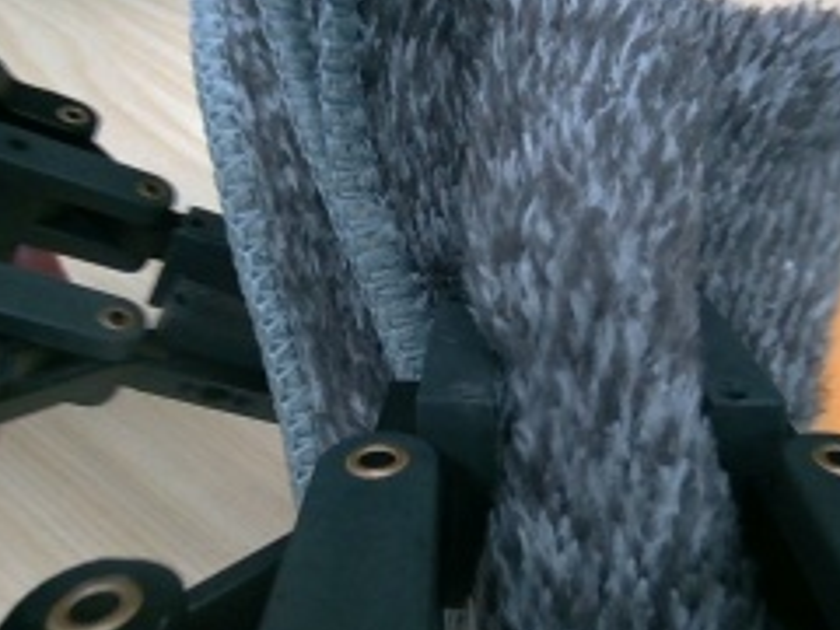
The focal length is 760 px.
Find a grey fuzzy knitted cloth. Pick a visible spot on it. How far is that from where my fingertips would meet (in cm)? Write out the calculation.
Where the fingertips would meet: at (562, 335), depth ~ 11.2 cm
Grey fuzzy knitted cloth: at (516, 124), depth ~ 8.5 cm
Ahead = object depth - fingertip depth = 8.5 - 11.2 = -2.7 cm
Right of the fingertips ~ -0.7 cm
Down from the fingertips ~ -2.5 cm
Straight-line distance = sqrt(ahead**2 + right**2 + down**2) = sqrt((-2.7)**2 + (-0.7)**2 + (-2.5)**2) = 3.7 cm
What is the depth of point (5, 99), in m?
0.147
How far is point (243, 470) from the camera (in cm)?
21.4
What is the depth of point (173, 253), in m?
0.150
